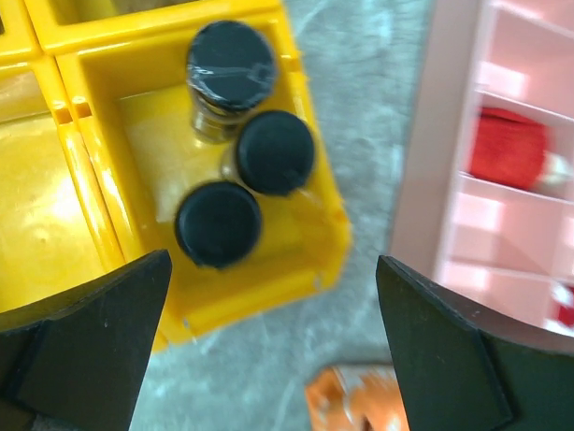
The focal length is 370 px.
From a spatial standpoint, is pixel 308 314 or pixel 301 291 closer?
pixel 301 291

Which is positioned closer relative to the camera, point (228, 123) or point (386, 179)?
point (228, 123)

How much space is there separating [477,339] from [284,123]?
0.418 ft

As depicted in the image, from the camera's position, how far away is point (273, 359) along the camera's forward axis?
0.949 feet

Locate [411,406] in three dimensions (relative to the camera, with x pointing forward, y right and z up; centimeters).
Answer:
(10.6, 3.7, -5.6)

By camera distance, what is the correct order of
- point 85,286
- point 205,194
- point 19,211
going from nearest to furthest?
point 85,286
point 205,194
point 19,211

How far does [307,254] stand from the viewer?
0.273 metres

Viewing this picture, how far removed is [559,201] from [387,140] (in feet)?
0.440

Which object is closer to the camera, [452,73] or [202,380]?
[452,73]

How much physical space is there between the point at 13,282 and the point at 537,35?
406 millimetres

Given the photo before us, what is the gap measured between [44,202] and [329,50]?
0.234m

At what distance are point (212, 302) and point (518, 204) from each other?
26.1 centimetres

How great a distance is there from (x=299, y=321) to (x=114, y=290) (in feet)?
0.687

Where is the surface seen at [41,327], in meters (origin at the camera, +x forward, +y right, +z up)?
(0.073, -0.050, -0.023)

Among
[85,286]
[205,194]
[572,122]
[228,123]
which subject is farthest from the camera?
[572,122]

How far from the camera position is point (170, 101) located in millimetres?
258

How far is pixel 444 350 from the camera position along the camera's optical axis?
0.277 ft

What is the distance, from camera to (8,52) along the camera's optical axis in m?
0.163

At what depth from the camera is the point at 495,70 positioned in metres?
0.319

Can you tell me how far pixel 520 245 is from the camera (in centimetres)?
30.5

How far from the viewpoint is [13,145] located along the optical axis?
235 millimetres

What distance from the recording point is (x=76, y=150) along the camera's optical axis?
0.177m

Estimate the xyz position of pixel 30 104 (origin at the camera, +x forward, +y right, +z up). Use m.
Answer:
(0.214, -0.151, 0.066)
